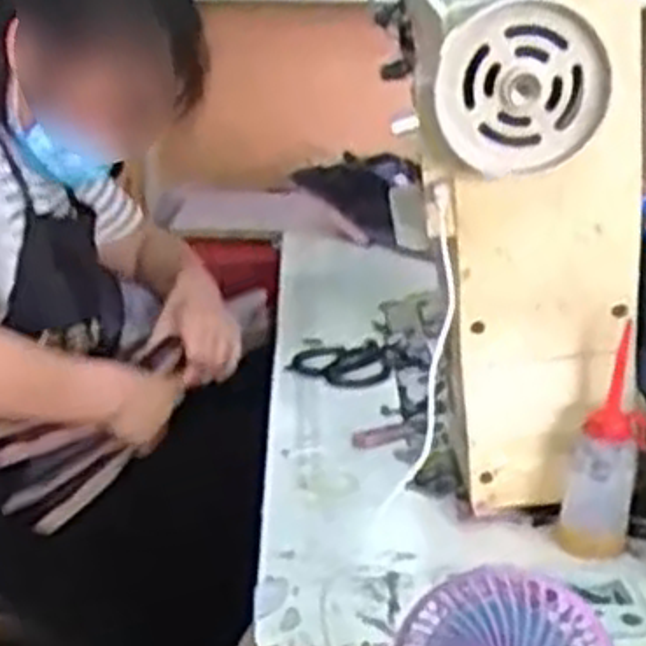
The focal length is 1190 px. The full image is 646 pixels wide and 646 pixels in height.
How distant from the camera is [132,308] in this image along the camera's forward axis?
1.35 m

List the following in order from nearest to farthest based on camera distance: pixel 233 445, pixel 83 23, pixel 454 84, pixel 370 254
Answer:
pixel 454 84 < pixel 83 23 < pixel 233 445 < pixel 370 254

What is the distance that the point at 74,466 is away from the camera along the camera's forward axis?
115.3 centimetres

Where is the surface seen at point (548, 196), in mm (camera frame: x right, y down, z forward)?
(155, -86, 841)

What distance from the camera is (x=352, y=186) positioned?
1661 millimetres

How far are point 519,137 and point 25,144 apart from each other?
531 millimetres

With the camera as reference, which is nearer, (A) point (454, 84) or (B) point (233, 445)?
(A) point (454, 84)

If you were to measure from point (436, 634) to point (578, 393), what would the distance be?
0.948 ft

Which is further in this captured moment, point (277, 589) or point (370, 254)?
point (370, 254)

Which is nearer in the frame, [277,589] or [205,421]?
[277,589]

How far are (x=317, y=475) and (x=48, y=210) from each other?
0.43 meters

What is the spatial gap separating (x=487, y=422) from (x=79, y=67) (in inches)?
20.74

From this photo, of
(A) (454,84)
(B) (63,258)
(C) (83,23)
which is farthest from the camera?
(B) (63,258)

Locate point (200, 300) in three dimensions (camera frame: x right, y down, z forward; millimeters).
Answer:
(-138, -25, 1341)

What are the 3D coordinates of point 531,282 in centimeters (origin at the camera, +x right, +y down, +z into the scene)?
(15.1, -2.8, 87.7)

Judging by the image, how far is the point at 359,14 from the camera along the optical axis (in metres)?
1.66

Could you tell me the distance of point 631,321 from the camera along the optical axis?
89.5cm

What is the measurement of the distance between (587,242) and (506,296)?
6.8 centimetres

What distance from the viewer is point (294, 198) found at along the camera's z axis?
1735mm

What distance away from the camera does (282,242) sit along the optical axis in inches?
67.58

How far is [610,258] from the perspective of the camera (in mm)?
877

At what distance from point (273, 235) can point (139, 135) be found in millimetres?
507

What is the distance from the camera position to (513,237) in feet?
2.81
